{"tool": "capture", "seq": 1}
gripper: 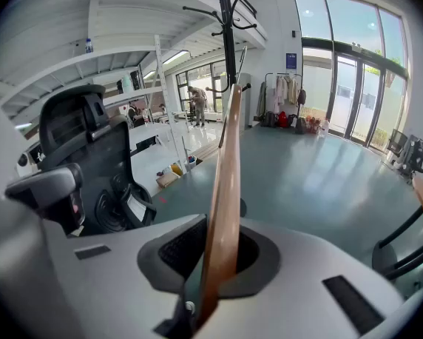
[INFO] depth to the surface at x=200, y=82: 4.32 m.
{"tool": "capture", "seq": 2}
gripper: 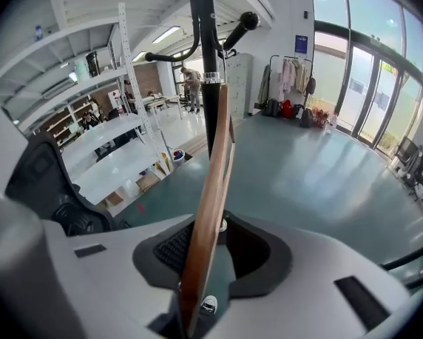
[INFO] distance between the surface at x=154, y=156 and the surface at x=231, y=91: 3.11 m.
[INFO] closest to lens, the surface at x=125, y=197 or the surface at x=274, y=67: The surface at x=125, y=197.
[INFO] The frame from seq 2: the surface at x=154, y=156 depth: 1.13 m.
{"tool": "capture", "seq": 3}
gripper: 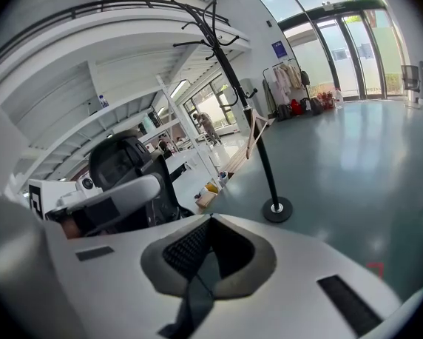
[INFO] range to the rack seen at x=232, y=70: 0.47 m.
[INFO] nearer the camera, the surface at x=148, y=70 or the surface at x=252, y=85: The surface at x=148, y=70.
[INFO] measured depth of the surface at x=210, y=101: 4.72 m.
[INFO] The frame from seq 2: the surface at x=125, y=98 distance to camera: 0.99 m.
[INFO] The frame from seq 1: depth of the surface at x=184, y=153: 1.62 m.
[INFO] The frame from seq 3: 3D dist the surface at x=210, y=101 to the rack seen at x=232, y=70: 5.02 m.
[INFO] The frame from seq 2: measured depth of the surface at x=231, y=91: 2.92 m.
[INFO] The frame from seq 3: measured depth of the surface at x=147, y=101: 1.21 m.
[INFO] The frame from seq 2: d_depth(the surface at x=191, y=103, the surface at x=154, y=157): 2.51 m.
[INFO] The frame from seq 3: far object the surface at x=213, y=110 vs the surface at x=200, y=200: The surface at x=213, y=110.
